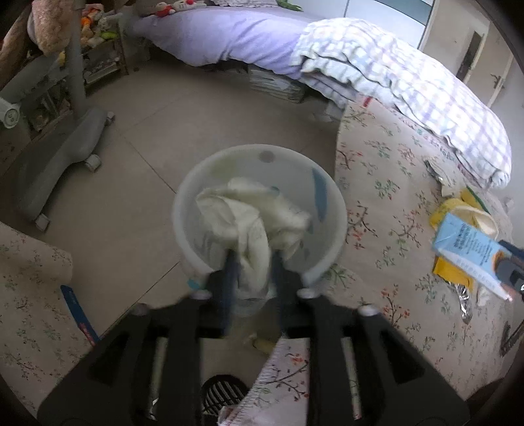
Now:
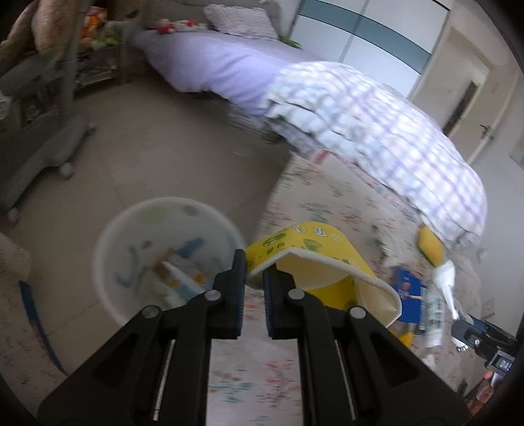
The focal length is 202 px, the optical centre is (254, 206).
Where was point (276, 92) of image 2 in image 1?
[308, 48]
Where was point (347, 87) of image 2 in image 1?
[373, 39]
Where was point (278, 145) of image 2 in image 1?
[305, 104]
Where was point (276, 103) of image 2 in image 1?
[308, 58]
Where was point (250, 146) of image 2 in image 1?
[278, 107]
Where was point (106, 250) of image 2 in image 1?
[183, 210]
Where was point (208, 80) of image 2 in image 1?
[226, 48]
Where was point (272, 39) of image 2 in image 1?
[272, 5]
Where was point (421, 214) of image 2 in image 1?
[457, 153]
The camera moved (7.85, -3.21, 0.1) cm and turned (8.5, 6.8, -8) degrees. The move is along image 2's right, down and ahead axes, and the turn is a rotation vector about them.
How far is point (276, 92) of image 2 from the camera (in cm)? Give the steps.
Same point in image 1: (308, 48)
Lens distortion: too large to triangulate
Depth by eye ~ 45.4 cm
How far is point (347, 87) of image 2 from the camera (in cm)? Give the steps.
Same point in image 1: (373, 39)
Lens distortion: too large to triangulate
Depth by eye ~ 38.7 cm
